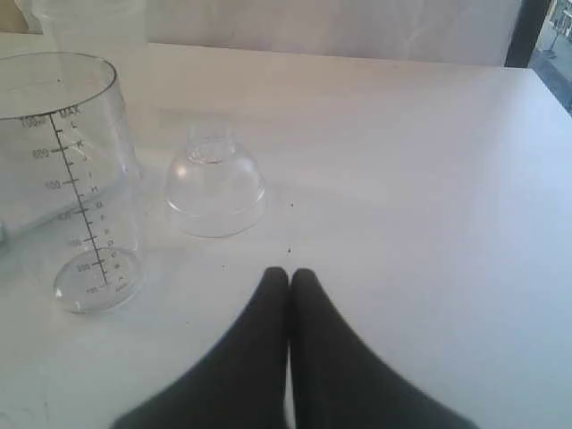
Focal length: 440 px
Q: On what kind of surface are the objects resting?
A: The objects are resting on a smooth, pale tabletop.
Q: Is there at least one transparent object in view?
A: Yes, there is.
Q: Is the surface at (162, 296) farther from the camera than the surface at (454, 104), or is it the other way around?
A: The surface at (454, 104).
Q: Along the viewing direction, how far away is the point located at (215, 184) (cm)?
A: 34.7 cm.
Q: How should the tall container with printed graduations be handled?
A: It should be gripped gently around its sides and kept upright.
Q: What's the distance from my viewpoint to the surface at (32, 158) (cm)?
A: 21.2 cm.
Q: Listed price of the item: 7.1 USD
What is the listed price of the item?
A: 7.1 USD
